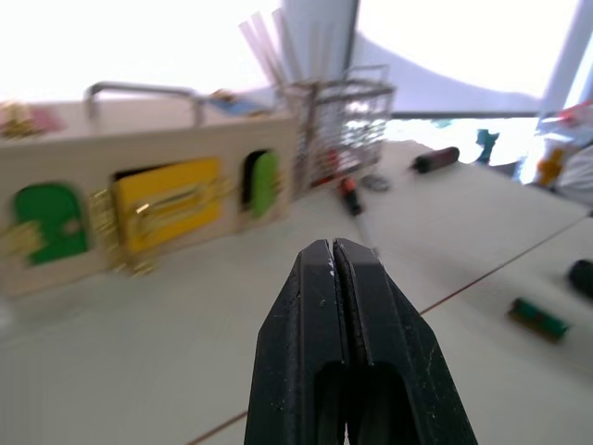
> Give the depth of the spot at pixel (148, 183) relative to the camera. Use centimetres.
32.0
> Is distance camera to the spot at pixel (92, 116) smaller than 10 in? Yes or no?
No.
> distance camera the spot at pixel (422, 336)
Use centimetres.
6.5
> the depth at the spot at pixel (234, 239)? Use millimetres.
397
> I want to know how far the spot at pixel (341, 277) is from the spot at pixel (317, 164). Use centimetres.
44.7
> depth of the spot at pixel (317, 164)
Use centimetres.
51.5
